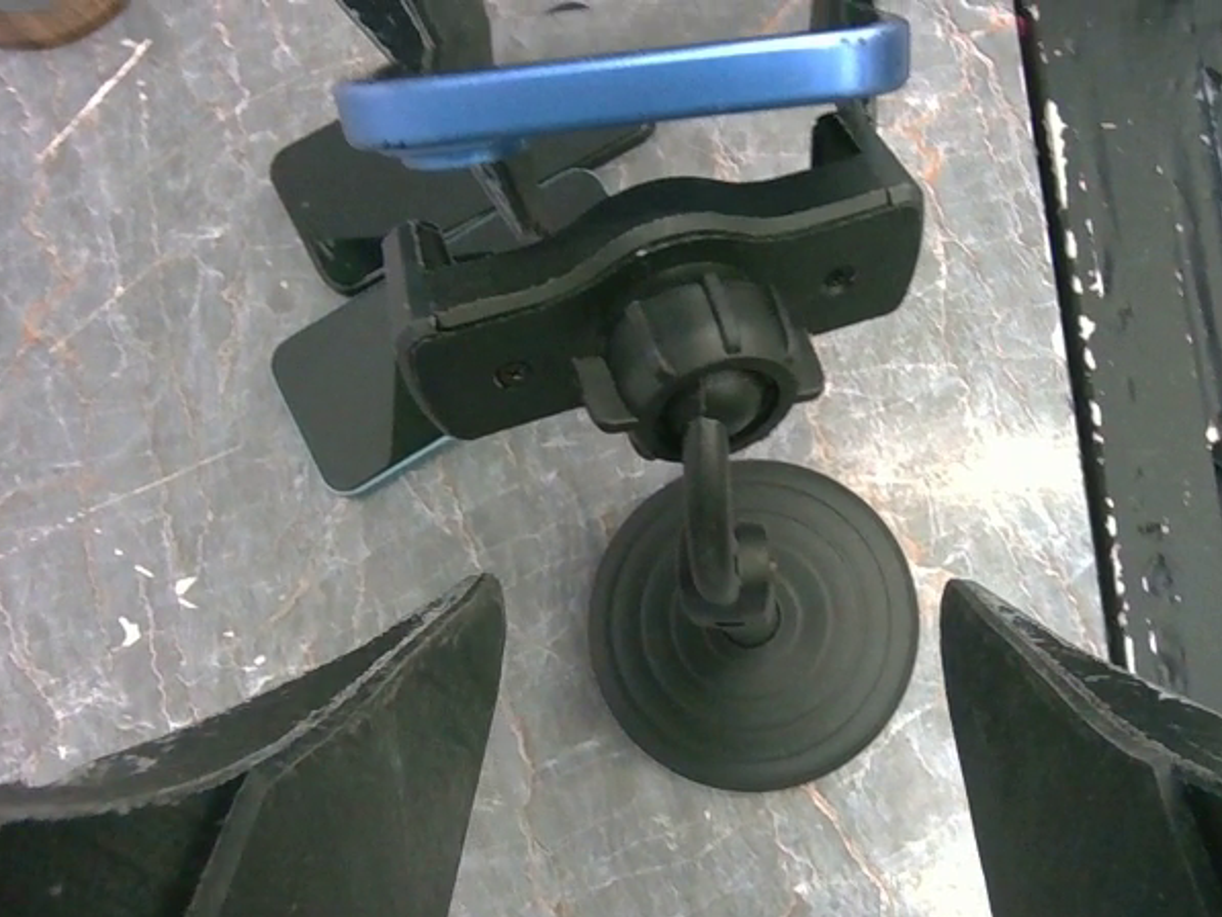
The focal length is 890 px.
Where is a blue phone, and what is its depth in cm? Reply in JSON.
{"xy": [447, 121], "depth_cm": 10.0}
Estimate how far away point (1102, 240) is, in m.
0.333
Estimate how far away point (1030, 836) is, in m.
0.104
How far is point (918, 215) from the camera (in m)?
0.127
